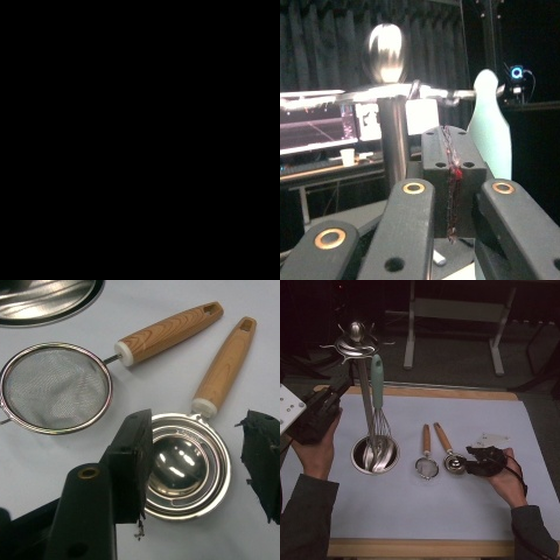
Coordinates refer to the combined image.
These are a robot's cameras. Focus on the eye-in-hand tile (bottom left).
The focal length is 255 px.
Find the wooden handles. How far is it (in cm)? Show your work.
Position in the image: (169, 331)
Edges: (164, 318), (176, 344)
Size in the image = √((176 − 164)² + (344 − 318)²) = 29 px
Real size ≈ 2.3 cm
Depth = focal length × real size ÷ size in the image = 255 × 2.3 ÷ 29 = 20.2 cm
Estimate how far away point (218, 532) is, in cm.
15.7
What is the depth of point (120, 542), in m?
0.149
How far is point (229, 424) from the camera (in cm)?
19.6
